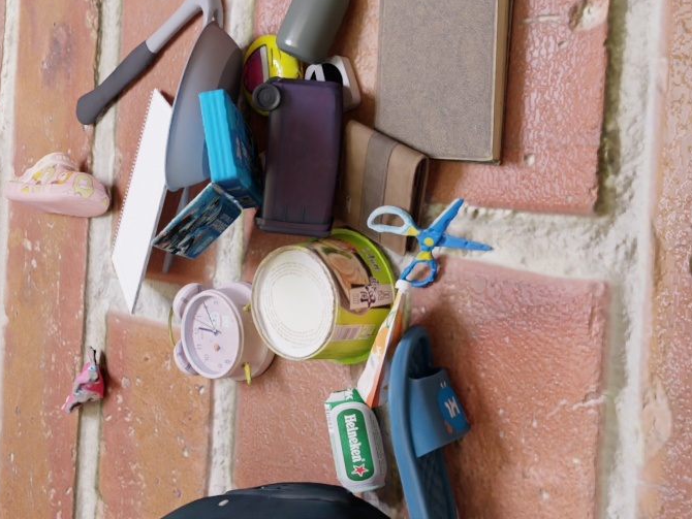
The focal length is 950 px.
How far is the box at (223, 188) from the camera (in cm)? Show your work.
Opposite edges: (225, 91), (173, 254)
Actual span across the view ≈ 18.2 cm
Span in pixels = √((225 − 173)² + (254 − 91)²) = 171 px
Distance = focal length × actual span ÷ span in pixels = 950 × 18.2 ÷ 171 = 101.1 cm
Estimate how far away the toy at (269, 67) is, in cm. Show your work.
Opposite edges: (245, 95), (300, 62)
Actual span across the view ≈ 7.5 cm
Span in pixels = √((300 − 245)² + (95 − 62)²) = 64 px
Distance = focal length × actual span ÷ span in pixels = 950 × 7.5 ÷ 64 = 111.3 cm
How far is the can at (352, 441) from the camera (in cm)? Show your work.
Opposite edges: (346, 388), (366, 492)
Actual span across the view ≈ 11.1 cm
Span in pixels = √((366 − 346)² + (492 − 388)²) = 106 px
Distance = focal length × actual span ÷ span in pixels = 950 × 11.1 ÷ 106 = 99.5 cm
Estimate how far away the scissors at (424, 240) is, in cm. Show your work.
Opposite edges: (411, 286), (484, 243)
Actual span across the view ≈ 8.4 cm
Span in pixels = √((484 − 411)² + (286 − 243)²) = 85 px
Distance = focal length × actual span ÷ span in pixels = 950 × 8.4 ÷ 85 = 93.9 cm
